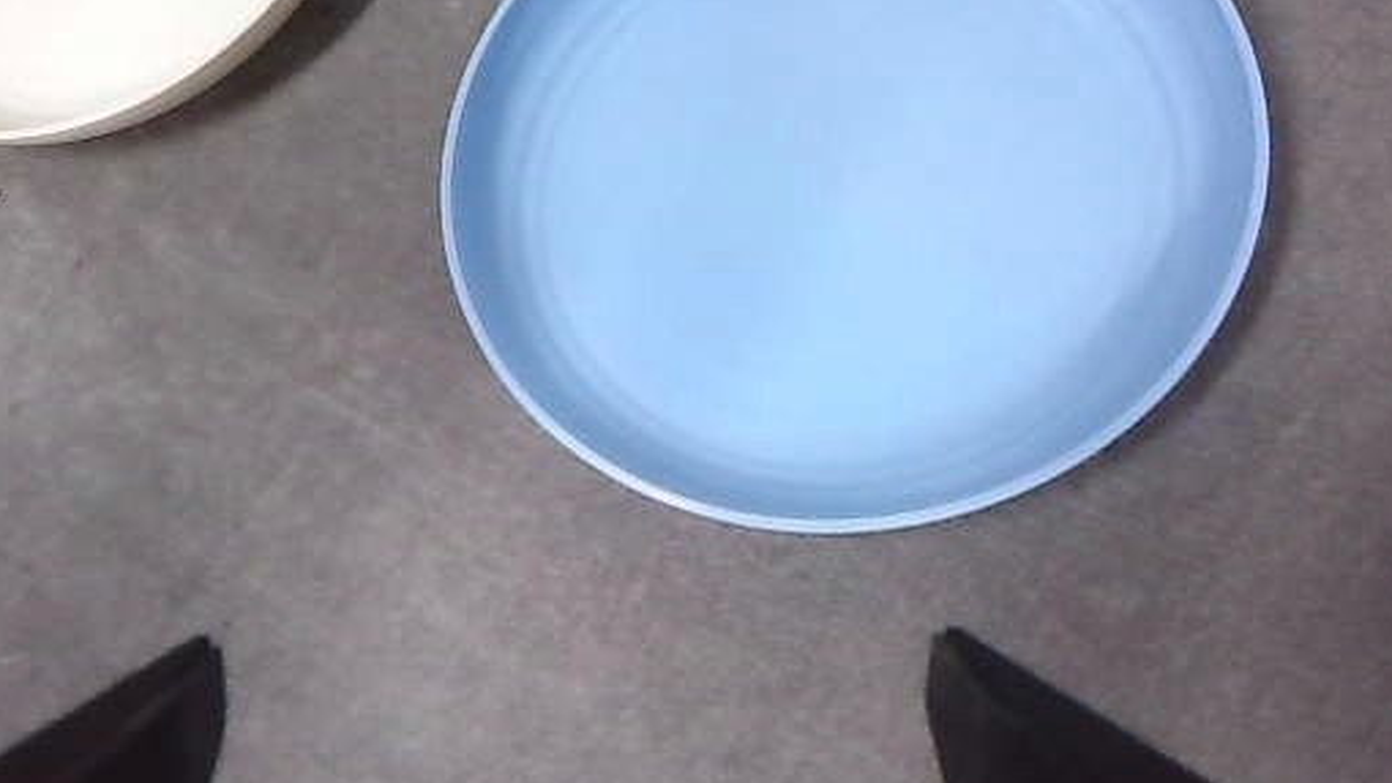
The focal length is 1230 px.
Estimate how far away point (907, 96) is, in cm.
32.8
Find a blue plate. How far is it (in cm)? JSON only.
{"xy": [861, 143], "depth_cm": 32.7}
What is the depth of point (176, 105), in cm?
37.0
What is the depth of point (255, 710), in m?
0.318
